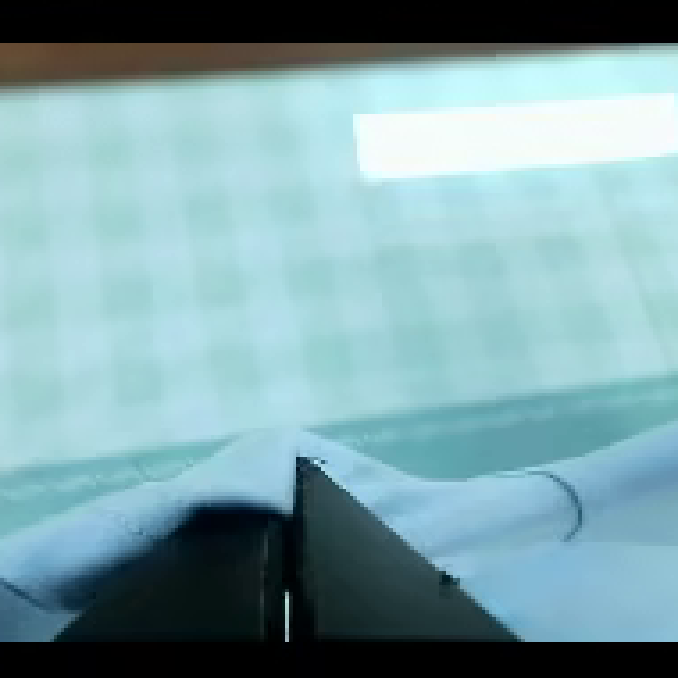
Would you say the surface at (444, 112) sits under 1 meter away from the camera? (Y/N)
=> Y
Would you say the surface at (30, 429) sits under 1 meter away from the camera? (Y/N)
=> Y
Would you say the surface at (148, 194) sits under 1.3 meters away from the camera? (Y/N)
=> Y
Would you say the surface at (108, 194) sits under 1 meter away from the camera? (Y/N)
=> Y
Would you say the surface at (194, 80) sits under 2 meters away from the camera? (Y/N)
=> Y
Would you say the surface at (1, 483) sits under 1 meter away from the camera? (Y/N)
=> Y
